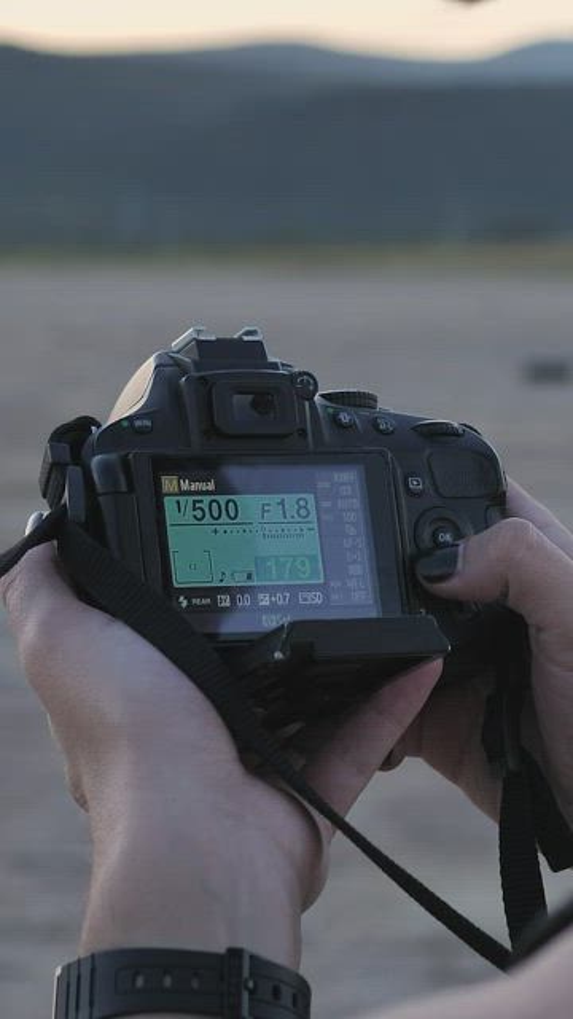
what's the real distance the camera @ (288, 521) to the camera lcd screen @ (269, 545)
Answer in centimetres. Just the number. 0.9
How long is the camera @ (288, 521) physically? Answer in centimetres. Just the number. 12.3
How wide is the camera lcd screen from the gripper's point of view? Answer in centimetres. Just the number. 5.7
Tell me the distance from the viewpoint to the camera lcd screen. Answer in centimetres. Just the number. 90.0
